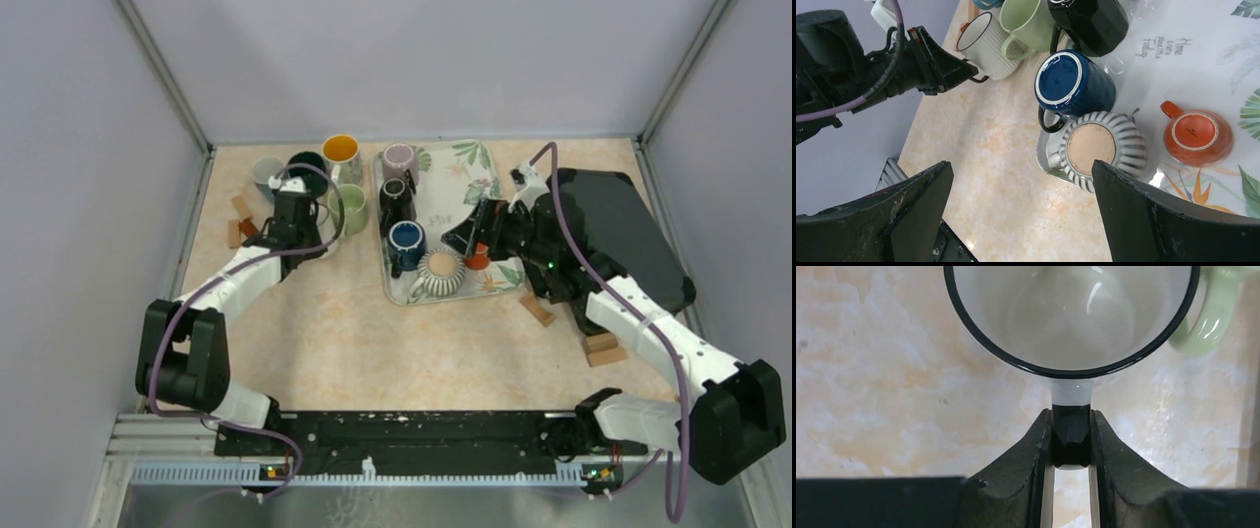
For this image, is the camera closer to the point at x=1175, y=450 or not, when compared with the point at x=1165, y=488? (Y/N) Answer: N
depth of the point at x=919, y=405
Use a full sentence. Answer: The point at x=919, y=405 sits 0.228m from the camera.
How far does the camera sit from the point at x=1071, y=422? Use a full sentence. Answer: The camera is separated from the point at x=1071, y=422 by 0.129m.
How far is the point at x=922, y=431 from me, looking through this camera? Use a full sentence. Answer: From where the picture was taken, the point at x=922, y=431 is about 0.231m away.
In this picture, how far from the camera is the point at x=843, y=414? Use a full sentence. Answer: The depth of the point at x=843, y=414 is 0.229m.
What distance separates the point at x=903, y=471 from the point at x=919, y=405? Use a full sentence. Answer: The point at x=903, y=471 and the point at x=919, y=405 sit about 0.044m from each other.
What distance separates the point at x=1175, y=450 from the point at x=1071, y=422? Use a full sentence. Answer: The point at x=1175, y=450 and the point at x=1071, y=422 sit about 0.137m from each other.
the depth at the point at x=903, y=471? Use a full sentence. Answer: The camera is separated from the point at x=903, y=471 by 0.235m.
